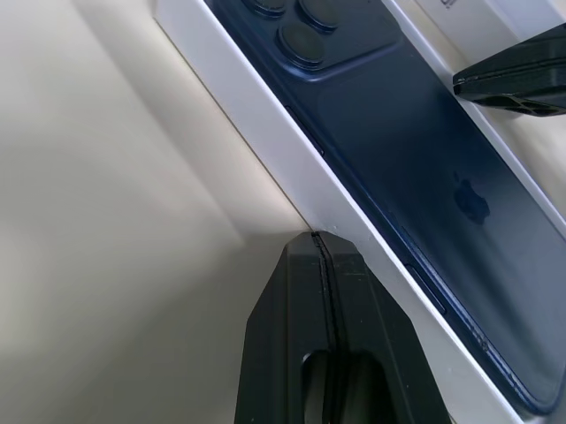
- How far off is point (95, 105) from whoever took this picture? Give it in centimeters.
- 9.4 cm
- Which is the more distant of point (262, 162) and point (188, 331)?
- point (262, 162)
- Please give distance of point (262, 162) from point (245, 246). Give it in centimeters.
- 2.9 cm
